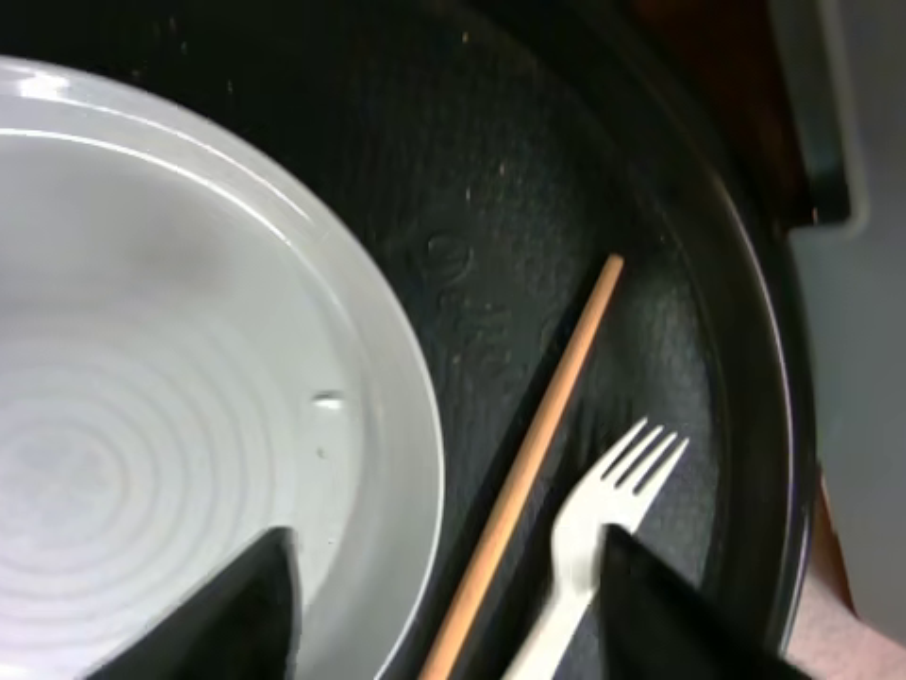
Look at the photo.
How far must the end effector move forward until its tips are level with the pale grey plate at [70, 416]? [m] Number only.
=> 0.05
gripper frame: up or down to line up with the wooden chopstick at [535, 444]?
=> down
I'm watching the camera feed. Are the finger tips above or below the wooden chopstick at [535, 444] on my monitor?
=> below
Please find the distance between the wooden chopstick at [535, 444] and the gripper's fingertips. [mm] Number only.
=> 83
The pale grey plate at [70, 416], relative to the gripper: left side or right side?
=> left
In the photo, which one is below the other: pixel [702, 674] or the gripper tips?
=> pixel [702, 674]
